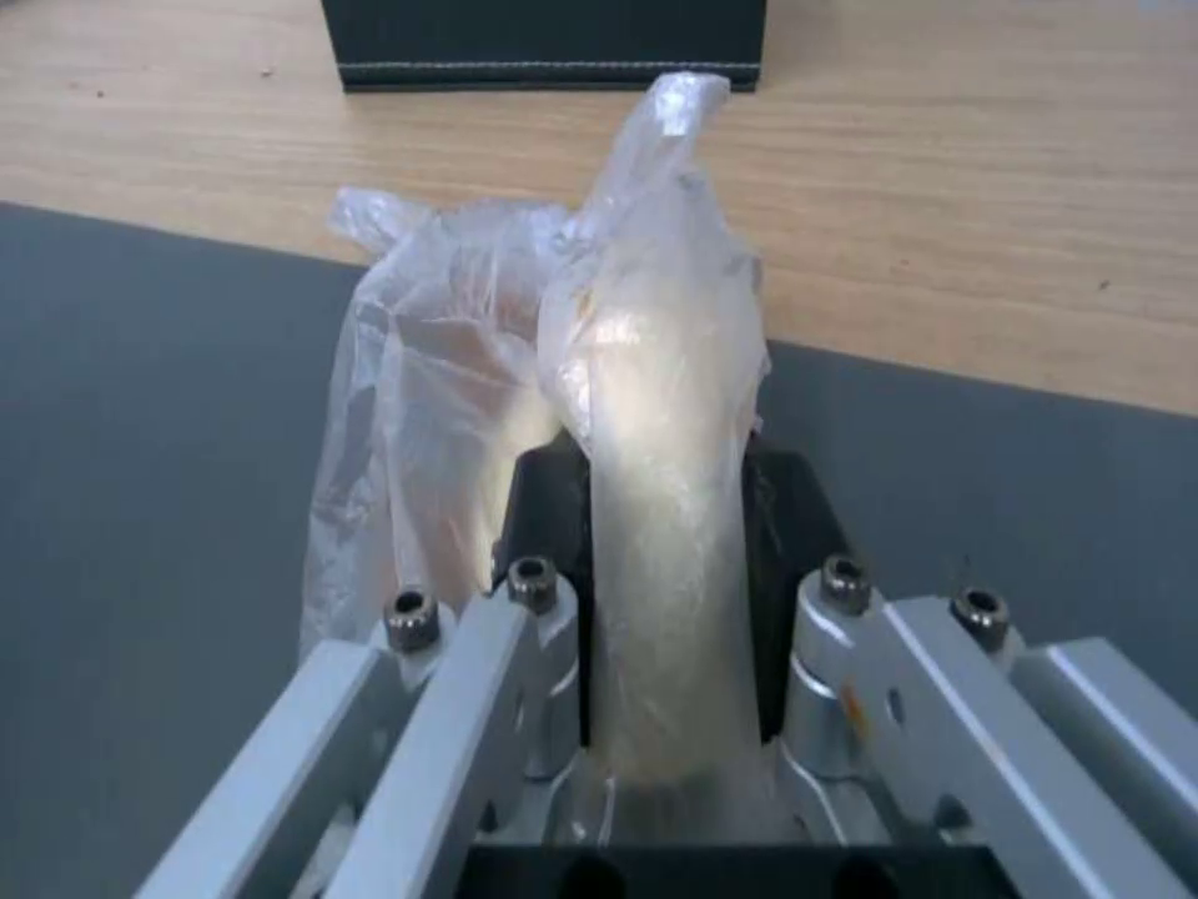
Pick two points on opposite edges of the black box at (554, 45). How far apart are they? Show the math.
Actual span ≈ 21.0 cm
Edges: (333, 45), (761, 45)
Span in pixels = 761 - 333 = 428 px
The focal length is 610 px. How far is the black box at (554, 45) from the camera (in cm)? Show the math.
Depth = focal length × actual span / span in pixels = 610 × 21.0 / 428 = 29.9 cm
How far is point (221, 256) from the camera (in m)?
0.217
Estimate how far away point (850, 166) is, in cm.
23.3
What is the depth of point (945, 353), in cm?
17.5
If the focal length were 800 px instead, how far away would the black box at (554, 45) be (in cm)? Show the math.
Depth = focal length × actual span / span in pixels = 800 × 21.0 / 428 = 39.3 cm
